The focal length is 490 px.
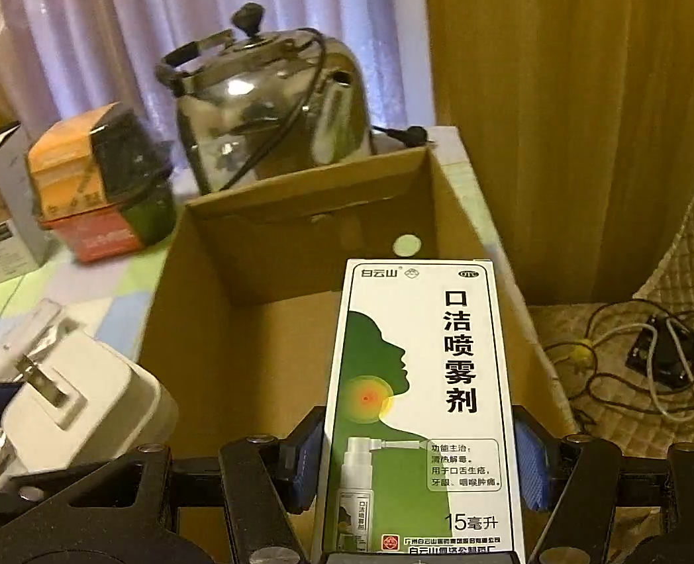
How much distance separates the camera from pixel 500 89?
2.125 ft

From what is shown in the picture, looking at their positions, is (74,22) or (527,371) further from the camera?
(74,22)

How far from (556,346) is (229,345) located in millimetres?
566

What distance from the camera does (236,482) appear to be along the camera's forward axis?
81mm

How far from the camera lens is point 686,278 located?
0.69 meters

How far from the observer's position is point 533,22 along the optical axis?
0.58 meters

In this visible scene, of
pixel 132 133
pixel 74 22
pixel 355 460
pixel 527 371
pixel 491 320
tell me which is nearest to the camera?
pixel 355 460

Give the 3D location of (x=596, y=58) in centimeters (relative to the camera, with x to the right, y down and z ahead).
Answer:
(35.1, -33.2, 60.2)

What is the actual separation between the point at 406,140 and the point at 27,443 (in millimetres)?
574

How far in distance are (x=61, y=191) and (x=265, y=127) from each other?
0.26m

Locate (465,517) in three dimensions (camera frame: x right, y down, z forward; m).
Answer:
(0.026, 0.054, 0.103)

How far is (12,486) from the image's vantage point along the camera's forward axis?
108 mm

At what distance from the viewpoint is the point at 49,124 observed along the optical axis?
1468 mm

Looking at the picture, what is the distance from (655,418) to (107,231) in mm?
792

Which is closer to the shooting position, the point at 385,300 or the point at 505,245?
the point at 385,300

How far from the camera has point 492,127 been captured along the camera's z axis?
2.254 ft

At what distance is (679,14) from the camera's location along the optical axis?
0.54 metres

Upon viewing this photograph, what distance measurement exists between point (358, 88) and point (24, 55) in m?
1.52

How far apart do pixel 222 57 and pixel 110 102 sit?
1.23 meters

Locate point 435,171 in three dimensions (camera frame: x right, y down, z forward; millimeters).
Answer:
(68, -87, 378)

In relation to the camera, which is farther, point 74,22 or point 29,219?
point 74,22

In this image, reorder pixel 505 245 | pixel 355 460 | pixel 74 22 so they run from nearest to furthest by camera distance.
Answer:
pixel 355 460 < pixel 505 245 < pixel 74 22

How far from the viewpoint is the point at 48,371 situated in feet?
0.55
